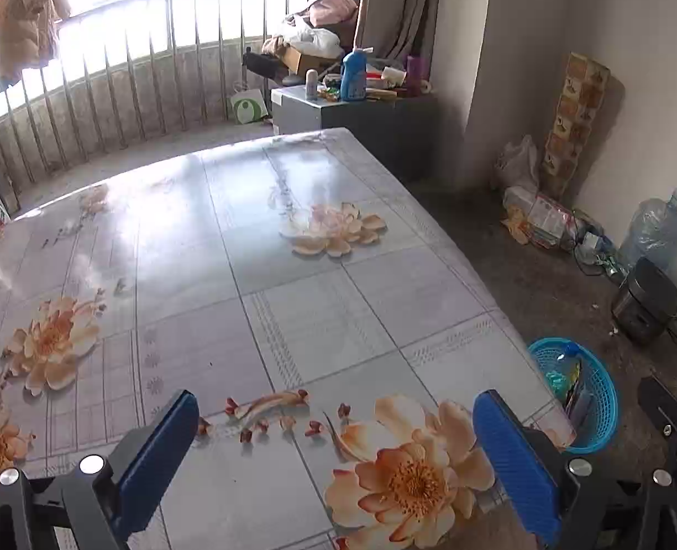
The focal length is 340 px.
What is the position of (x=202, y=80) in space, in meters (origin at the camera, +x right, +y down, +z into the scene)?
(-0.893, -1.322, 1.881)

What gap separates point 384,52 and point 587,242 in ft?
3.930

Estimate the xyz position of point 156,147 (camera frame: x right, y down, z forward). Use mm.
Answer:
(-1138, -824, 1822)

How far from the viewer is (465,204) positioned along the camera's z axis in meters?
1.358

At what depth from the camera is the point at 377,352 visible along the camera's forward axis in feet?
0.815

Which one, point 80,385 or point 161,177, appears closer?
point 80,385

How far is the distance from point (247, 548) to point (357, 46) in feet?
5.129

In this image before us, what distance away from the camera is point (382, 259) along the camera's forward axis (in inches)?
12.88

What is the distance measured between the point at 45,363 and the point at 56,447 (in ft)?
0.284

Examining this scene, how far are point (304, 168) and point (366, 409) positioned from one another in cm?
34.9

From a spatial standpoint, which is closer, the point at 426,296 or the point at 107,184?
the point at 426,296

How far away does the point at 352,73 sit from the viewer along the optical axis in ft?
3.224

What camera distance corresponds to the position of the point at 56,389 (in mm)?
196

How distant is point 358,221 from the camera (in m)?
0.371

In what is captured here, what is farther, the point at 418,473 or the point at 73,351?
the point at 73,351

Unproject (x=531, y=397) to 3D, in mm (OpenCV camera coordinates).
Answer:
(151, 92, 222)

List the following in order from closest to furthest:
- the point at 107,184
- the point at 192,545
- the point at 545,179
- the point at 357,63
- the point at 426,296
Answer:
the point at 192,545 → the point at 426,296 → the point at 107,184 → the point at 357,63 → the point at 545,179

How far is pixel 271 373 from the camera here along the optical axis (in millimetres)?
230

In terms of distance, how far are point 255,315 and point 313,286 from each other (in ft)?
0.187

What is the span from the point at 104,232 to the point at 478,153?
1451mm

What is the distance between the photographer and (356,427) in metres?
0.204

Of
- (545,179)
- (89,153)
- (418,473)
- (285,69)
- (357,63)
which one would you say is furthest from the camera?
(89,153)

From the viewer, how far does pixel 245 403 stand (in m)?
0.212
